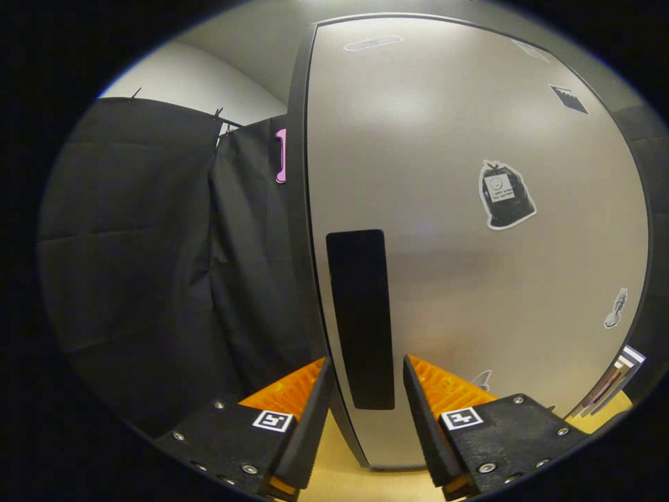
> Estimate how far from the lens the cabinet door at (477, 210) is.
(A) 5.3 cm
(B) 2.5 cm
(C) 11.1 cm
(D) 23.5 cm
C
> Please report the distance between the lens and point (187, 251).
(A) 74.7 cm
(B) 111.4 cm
A
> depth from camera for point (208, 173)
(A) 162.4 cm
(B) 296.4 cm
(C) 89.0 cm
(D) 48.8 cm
C
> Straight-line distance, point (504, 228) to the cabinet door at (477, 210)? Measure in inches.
0.9 in
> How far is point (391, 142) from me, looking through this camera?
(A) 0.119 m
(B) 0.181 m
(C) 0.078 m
A
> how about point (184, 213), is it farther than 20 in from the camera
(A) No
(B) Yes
B
